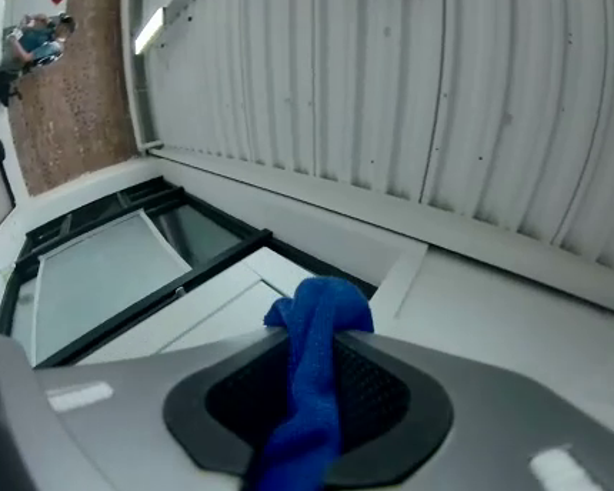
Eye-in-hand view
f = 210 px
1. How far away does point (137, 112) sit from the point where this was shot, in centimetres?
280
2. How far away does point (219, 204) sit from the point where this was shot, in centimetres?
193
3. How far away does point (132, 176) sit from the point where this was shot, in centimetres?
255
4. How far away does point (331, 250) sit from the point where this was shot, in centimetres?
125
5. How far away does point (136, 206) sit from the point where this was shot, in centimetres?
205
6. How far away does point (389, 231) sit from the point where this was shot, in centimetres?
103
